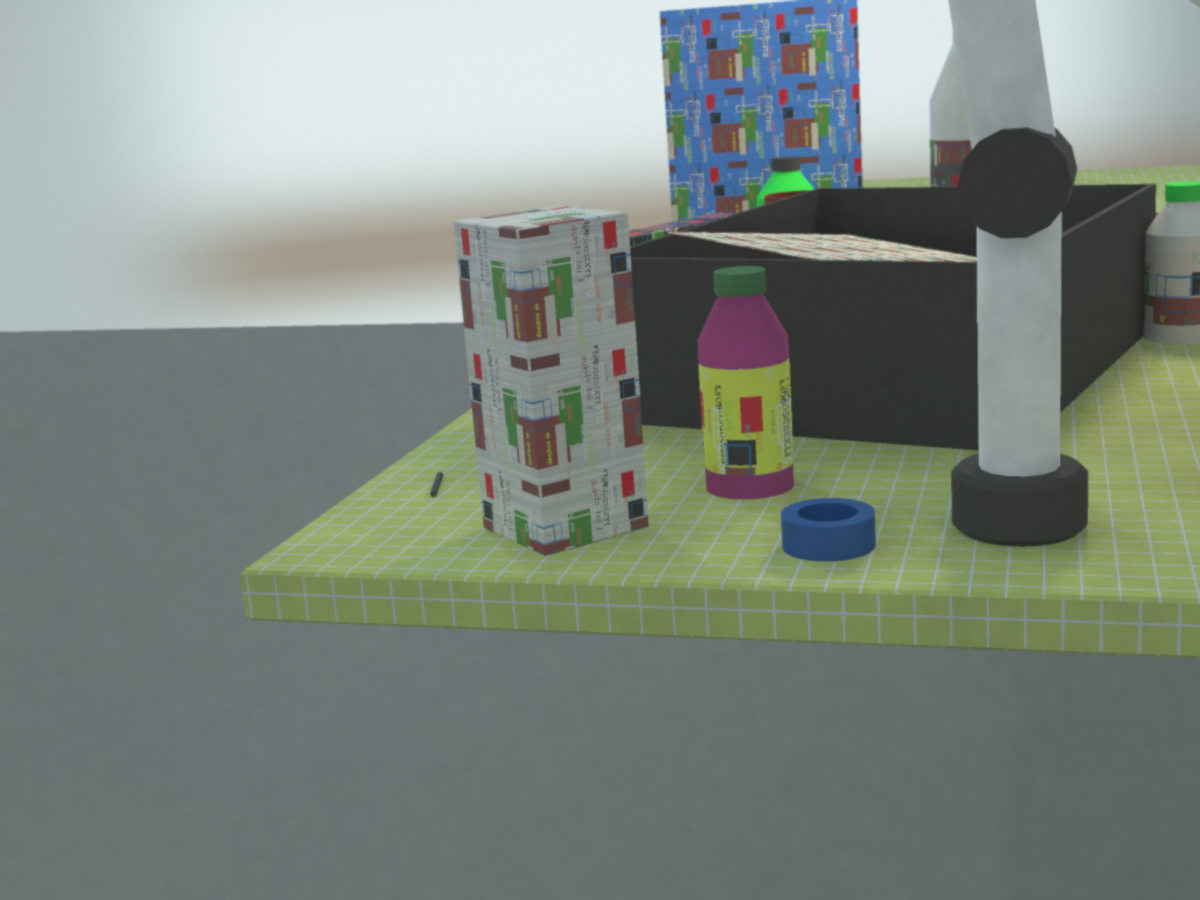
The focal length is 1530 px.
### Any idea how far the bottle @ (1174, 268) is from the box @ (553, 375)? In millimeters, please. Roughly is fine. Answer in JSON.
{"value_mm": 624}

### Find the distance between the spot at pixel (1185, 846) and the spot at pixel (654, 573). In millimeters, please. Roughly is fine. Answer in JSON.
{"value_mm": 1502}

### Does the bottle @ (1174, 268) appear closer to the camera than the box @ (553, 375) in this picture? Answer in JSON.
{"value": false}

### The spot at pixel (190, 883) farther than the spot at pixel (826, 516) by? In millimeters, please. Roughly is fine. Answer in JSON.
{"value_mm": 1283}

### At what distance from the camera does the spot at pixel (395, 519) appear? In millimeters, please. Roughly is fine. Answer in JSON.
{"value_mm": 920}

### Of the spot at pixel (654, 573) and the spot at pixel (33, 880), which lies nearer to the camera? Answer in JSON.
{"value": "spot at pixel (654, 573)"}

